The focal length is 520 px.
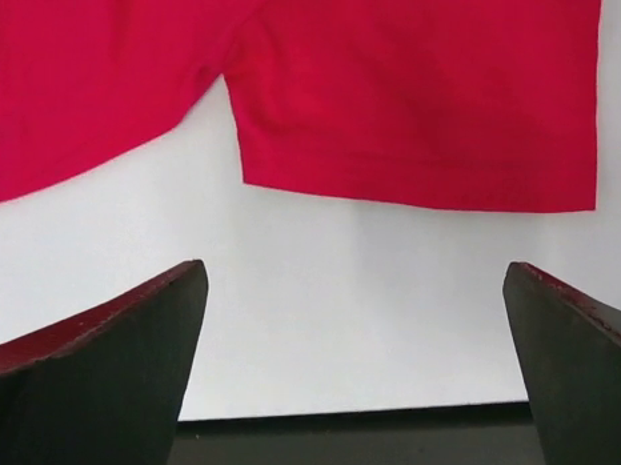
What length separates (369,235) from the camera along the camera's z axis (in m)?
0.258

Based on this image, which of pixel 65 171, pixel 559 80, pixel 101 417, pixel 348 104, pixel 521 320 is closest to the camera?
pixel 101 417

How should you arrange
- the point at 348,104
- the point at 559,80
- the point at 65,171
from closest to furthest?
the point at 559,80, the point at 348,104, the point at 65,171

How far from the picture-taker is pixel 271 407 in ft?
0.984

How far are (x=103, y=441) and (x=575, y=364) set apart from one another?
0.091 meters

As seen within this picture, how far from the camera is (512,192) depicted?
8.74 inches

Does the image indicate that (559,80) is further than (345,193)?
No

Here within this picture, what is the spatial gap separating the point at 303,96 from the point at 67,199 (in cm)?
17.2

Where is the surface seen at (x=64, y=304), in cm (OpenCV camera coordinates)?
(-15.7, 4.6, 34.9)

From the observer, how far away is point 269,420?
0.991 ft

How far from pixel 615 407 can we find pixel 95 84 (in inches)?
11.79

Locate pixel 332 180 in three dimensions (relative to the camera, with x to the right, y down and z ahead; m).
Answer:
(0.011, -0.025, 0.254)

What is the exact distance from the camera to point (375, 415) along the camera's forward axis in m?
0.275

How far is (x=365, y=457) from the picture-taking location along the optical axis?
27.9 centimetres

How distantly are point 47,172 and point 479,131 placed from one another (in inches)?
10.09

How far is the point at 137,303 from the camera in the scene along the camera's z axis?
114 mm

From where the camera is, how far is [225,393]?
1.019 ft

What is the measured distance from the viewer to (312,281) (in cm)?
27.5

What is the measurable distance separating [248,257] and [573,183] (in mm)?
168

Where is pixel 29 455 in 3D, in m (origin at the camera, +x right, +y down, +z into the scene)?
(-0.039, 0.031, 0.077)

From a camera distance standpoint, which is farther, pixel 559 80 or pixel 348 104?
pixel 348 104

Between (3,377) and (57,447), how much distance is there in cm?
1.6

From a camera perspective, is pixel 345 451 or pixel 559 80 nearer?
pixel 559 80
